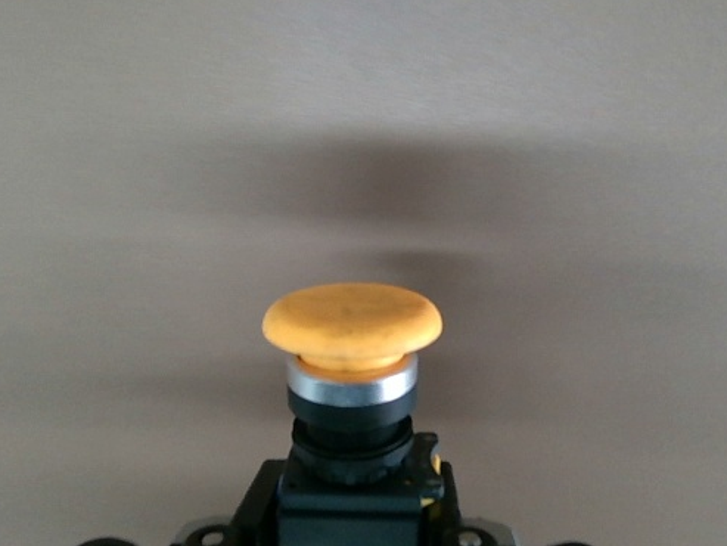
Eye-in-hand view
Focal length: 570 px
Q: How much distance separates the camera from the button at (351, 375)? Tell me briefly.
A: 12.7 cm.
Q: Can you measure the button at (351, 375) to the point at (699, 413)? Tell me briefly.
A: It's about 17.8 cm.
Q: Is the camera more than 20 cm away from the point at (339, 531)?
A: nope
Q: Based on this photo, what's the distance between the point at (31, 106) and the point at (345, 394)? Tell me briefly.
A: Approximately 17.5 cm.
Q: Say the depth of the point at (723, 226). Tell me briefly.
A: Roughly 20.9 cm from the viewpoint.
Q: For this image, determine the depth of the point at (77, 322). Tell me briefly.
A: 23.8 cm.
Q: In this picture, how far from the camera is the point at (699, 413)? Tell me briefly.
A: The depth is 22.7 cm.
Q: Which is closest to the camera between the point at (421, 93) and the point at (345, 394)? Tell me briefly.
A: It's the point at (345, 394).
